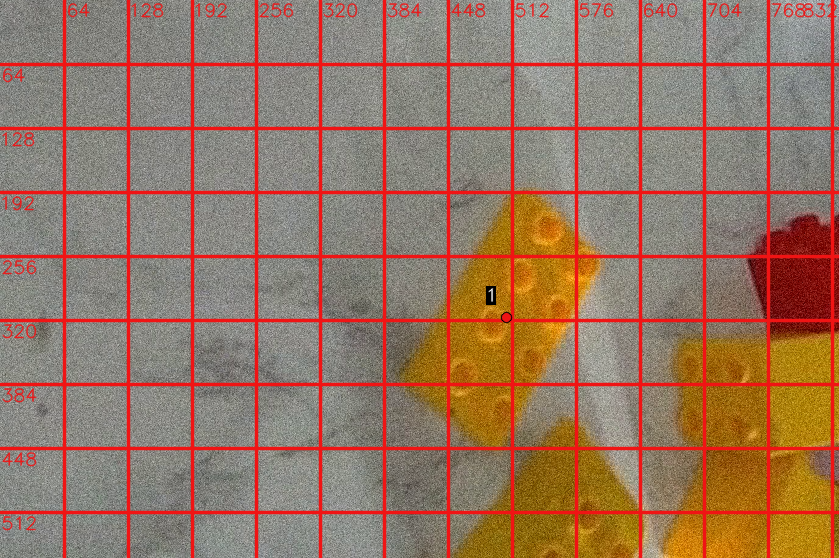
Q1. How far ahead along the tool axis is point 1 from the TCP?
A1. Estimated 130 mm.

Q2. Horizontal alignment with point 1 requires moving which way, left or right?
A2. It's right for point 1.

